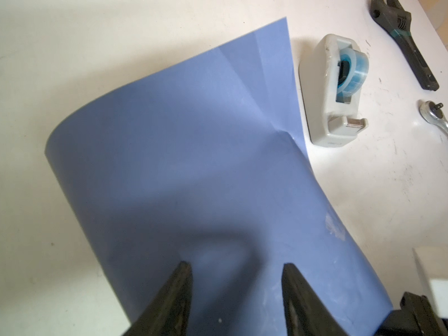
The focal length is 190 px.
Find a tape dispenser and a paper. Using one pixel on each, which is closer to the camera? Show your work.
Tape dispenser: pixel (333, 71), depth ≈ 21.3 cm
Paper: pixel (180, 163), depth ≈ 10.5 cm
Depths: 10.5 < 21.3
Closer: paper
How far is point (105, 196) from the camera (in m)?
0.095
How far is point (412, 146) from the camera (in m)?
0.291
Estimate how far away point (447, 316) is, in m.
0.112
